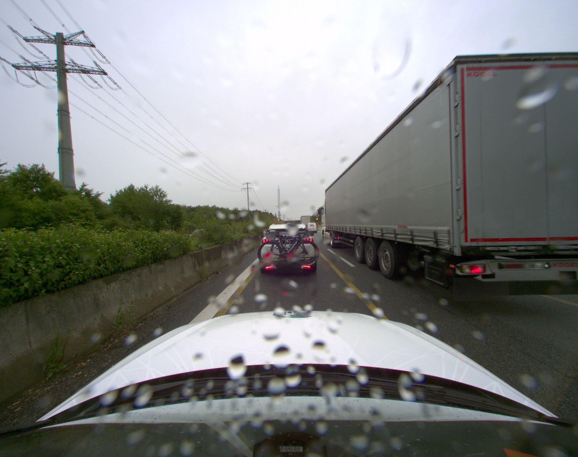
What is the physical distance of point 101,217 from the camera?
36048mm

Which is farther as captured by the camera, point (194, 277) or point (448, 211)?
point (194, 277)

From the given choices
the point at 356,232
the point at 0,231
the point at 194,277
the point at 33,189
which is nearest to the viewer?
the point at 0,231

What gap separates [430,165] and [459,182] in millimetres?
894

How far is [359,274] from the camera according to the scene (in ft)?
22.7

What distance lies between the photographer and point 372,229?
7289mm

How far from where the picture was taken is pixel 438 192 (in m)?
3.93

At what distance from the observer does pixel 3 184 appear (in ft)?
61.6

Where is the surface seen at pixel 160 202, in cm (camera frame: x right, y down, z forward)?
(-2197, -438, 3950)

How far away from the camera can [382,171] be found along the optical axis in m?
6.36

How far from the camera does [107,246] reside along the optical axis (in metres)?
3.76

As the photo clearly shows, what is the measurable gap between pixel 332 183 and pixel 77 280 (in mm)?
12746

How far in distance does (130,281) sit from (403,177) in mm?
5700

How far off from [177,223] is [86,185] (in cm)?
1527

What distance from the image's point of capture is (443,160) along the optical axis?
378cm

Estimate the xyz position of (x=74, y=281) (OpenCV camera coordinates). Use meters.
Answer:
(-2.62, 0.64, 2.85)

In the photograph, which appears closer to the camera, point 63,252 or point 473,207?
point 63,252

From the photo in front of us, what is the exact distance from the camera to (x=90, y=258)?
127 inches

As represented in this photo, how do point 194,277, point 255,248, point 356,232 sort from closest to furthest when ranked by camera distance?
point 194,277 < point 356,232 < point 255,248

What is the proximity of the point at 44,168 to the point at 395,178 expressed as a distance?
142ft

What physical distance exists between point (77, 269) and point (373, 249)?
7.06 meters

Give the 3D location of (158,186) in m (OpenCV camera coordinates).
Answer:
(-23.09, -7.41, 40.90)

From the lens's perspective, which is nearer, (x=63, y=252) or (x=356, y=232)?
(x=63, y=252)
